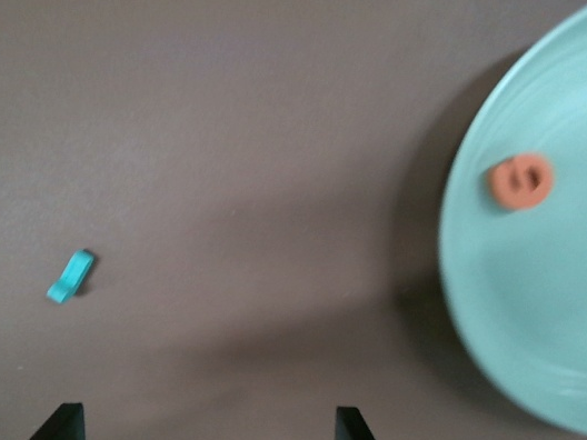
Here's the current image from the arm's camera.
(1) In the wrist cam view, is the pale mint-green plate located at <519, 268> up or down from where the gripper points, and by how much (cm)? Format: JSON Positive means down.
Solution: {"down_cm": -5.0}
(2) What depth does the camera see the pale mint-green plate located at <519, 268> at (cm)? Format: JSON
Solution: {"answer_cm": 20.6}
(3) Is the pale mint-green plate located at <519, 268> on the gripper's right or left side? Format: JSON
Solution: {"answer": "right"}
